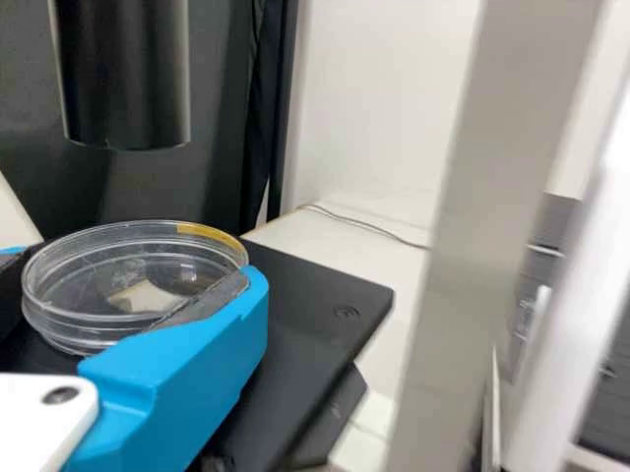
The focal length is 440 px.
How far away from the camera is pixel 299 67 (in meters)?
0.88

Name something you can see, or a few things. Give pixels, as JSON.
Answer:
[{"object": "black stage", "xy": [325, 305]}, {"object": "clear round petri dish", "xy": [128, 280]}]

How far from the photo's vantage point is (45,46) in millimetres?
524

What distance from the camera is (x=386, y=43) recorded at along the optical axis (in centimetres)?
80.0

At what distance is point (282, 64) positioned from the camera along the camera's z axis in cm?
84.8

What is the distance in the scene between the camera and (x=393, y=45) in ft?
2.61
